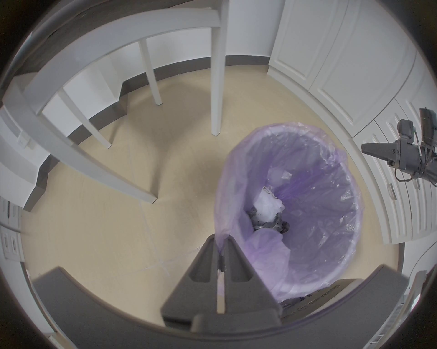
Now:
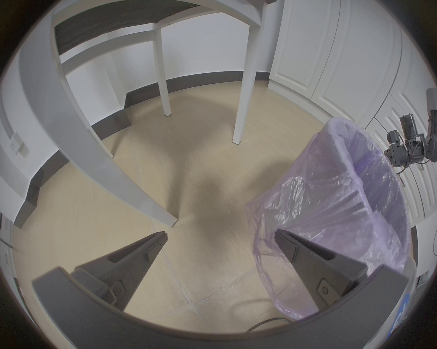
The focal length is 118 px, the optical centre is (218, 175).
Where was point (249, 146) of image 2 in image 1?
[226, 137]
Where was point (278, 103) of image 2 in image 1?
[273, 92]
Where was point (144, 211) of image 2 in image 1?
[126, 193]
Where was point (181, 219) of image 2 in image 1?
[160, 198]
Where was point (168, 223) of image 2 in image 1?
[150, 201]
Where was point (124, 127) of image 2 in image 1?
[120, 116]
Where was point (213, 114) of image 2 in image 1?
[200, 103]
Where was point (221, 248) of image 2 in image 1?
[186, 223]
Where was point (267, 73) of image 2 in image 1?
[268, 58]
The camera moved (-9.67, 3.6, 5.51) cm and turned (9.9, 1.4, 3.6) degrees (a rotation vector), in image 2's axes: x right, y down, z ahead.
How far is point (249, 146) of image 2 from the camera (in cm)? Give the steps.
Match in image 1: (226, 137)
Lens distortion: small
Without the rotation = (226, 137) rotated by (-9.9, -1.4, -3.6) degrees = (221, 158)
Parallax in x = 221 − 249 = -28 px
Pixels from centre = 221 − 218 = 3 px
Depth = (focal length × move right − pixels from centre × move ahead) ÷ parallax = (118 × (-9.67) − 3 × 5.51) ÷ (-28) = (-1141.06 − 16.53) ÷ (-28) = -1157.59 ÷ (-28) = 41.3 cm
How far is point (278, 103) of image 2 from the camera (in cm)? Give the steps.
Match in image 1: (273, 92)
Lens distortion: too large to triangulate
Depth by eye ≈ 66.5 cm
